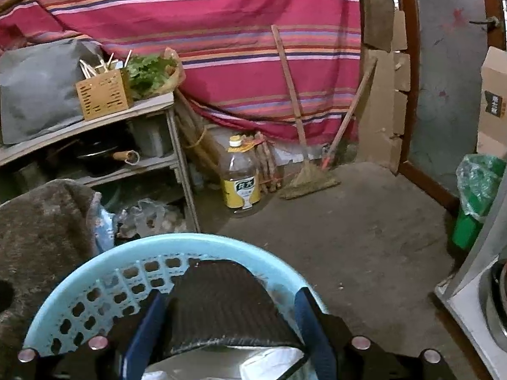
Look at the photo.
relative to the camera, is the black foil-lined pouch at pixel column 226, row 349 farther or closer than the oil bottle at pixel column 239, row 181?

closer

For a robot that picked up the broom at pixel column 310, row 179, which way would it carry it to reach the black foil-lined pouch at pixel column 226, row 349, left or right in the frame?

left

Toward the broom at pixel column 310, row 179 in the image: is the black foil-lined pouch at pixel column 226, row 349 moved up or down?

up

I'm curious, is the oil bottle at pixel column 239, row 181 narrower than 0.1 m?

no

